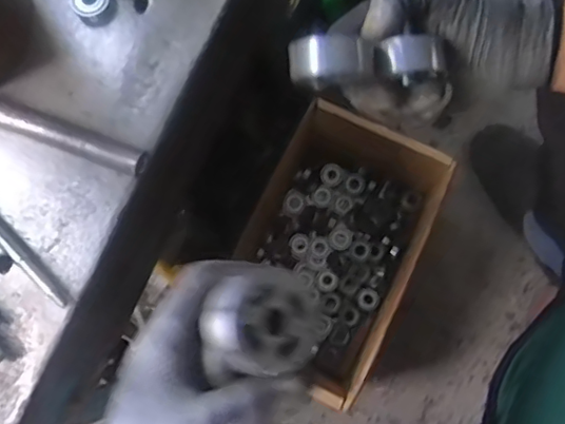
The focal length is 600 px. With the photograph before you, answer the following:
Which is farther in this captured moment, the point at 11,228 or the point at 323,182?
the point at 323,182

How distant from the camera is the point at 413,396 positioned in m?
0.821

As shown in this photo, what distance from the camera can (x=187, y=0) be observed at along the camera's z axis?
486mm

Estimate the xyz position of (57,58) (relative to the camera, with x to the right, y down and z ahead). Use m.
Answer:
(-0.176, -0.120, 0.482)

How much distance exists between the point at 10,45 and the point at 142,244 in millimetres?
355

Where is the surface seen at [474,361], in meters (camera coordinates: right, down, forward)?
(0.265, 0.206, 0.821)

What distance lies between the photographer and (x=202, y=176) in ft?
2.605

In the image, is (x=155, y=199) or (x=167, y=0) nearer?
(x=167, y=0)

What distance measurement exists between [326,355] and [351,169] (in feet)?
0.836

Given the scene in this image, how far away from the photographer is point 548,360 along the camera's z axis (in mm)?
437

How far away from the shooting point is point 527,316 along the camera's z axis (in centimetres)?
83.3

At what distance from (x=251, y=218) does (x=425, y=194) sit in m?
0.239

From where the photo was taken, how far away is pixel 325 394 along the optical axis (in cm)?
64.5

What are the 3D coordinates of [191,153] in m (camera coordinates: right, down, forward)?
(-0.117, -0.076, 0.787)

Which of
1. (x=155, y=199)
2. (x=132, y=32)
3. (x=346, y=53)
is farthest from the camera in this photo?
(x=155, y=199)

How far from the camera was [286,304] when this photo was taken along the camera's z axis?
11.80 inches

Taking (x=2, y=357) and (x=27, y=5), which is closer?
(x=2, y=357)

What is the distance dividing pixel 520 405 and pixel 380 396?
396 mm

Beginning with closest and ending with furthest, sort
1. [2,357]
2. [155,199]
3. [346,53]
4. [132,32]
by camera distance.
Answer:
[346,53] < [2,357] < [132,32] < [155,199]

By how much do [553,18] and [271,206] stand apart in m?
0.503

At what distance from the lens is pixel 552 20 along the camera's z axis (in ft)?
1.237

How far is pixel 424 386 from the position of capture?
0.820m

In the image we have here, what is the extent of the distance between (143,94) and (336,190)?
0.411 metres
